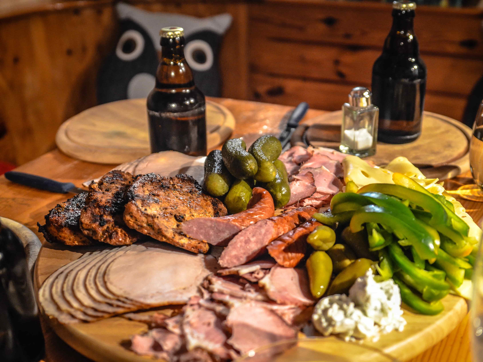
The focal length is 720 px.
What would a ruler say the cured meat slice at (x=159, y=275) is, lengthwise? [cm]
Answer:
11.8 centimetres
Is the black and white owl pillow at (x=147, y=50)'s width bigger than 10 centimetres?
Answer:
yep
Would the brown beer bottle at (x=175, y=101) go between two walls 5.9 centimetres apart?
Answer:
nope
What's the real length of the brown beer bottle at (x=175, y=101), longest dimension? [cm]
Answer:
17.4 centimetres
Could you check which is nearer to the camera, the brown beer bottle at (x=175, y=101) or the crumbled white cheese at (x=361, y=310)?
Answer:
the crumbled white cheese
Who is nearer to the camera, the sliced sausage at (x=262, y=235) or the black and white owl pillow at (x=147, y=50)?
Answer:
the sliced sausage
